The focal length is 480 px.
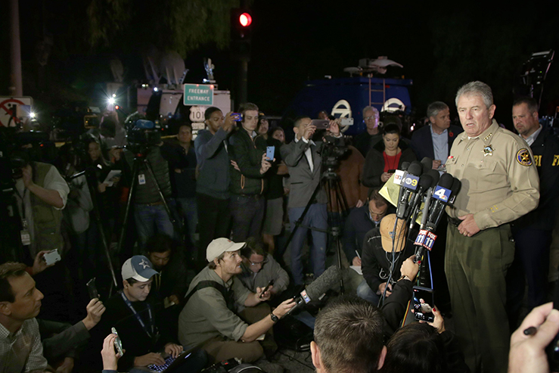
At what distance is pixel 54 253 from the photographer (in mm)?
3745

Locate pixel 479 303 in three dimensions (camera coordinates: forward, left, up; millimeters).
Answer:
(3148, -1317, -770)

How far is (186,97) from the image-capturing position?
8.11 metres

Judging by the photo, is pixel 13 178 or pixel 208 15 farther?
pixel 208 15

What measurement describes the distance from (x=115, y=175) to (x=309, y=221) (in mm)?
2269

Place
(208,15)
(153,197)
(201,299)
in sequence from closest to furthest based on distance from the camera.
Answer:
1. (201,299)
2. (153,197)
3. (208,15)

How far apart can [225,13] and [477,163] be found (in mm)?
13489

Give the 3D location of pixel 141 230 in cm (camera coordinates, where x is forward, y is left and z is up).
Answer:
(554, 158, -50)

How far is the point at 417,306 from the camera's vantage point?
118 inches

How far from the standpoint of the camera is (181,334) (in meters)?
3.88

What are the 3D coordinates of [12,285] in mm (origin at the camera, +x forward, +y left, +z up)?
(2789, 1537, -571)

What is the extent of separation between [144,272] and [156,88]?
12.4 meters

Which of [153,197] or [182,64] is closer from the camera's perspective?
[153,197]

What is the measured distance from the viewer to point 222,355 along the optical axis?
12.4ft

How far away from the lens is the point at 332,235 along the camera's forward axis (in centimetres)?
594

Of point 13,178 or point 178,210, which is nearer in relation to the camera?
point 13,178

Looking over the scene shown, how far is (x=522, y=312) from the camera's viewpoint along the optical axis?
472 centimetres

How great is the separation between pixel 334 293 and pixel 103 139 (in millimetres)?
3204

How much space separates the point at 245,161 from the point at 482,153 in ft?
10.2

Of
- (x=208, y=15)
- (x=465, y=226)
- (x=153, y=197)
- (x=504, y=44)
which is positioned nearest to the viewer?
(x=465, y=226)

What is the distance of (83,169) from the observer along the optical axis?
515cm

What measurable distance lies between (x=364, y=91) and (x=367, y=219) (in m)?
7.11

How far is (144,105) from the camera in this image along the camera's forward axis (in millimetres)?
16650
